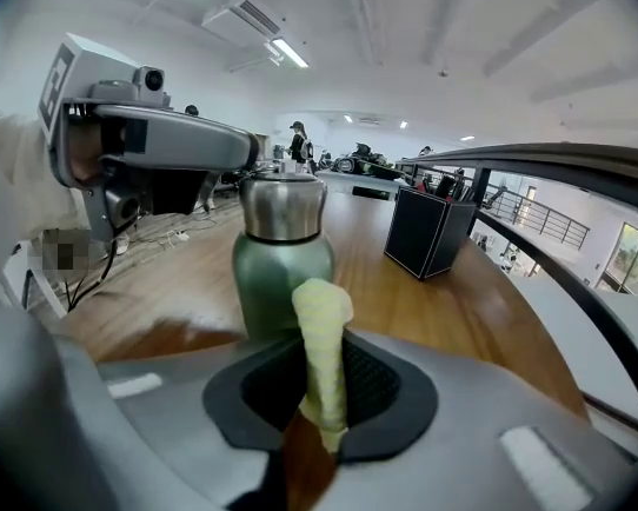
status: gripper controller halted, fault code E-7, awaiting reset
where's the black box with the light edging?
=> it's on the table, to the right of the bottle and next to the railing.
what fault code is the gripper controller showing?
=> it's showing fault code E-7.
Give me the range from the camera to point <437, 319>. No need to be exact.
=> ~0.18 m
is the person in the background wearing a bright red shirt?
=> no, they're dressed in dark clothes.
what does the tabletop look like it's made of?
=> wood, by the look of it
